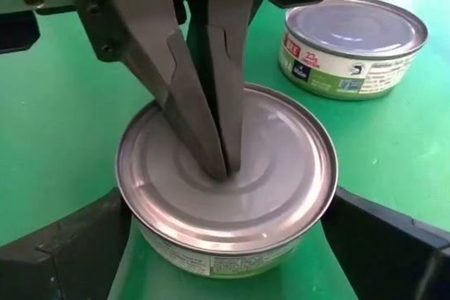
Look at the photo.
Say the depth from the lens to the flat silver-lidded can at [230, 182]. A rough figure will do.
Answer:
Its depth is about 10 cm.
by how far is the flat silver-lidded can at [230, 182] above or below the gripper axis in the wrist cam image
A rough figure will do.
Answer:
It's 1 cm up.
